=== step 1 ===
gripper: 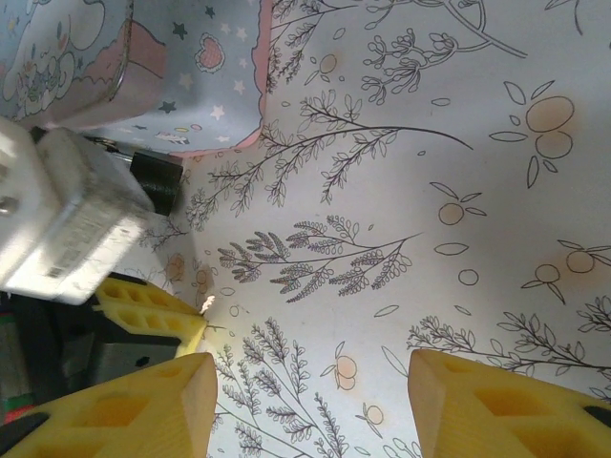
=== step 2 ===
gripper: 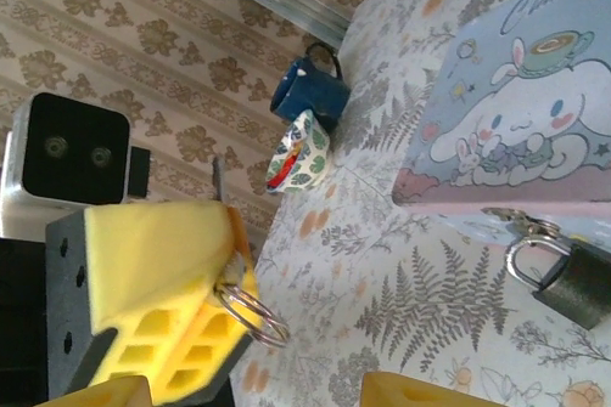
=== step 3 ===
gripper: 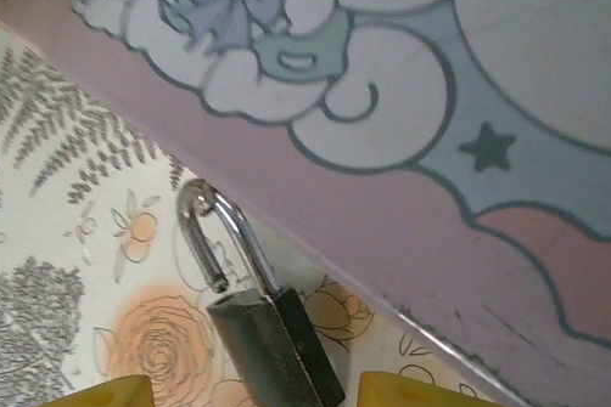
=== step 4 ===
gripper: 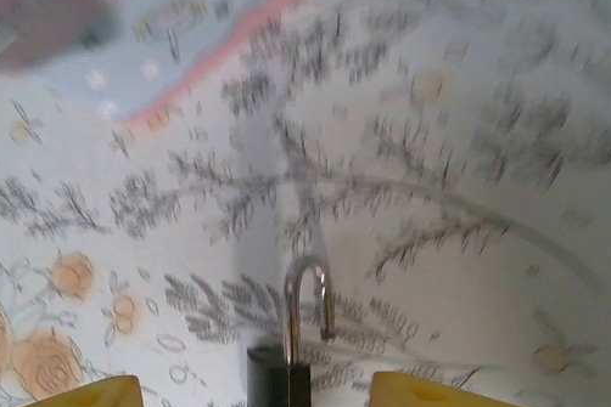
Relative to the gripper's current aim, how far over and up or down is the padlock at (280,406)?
0.3 inches right and 1.4 inches down.
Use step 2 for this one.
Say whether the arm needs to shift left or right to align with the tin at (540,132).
Right.
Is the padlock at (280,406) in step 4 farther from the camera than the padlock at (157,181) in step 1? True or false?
False.
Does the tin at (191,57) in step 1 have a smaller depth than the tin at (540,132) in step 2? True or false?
True.
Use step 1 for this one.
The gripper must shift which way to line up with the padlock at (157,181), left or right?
Left.
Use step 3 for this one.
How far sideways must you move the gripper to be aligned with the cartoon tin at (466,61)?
1.0 inches right.
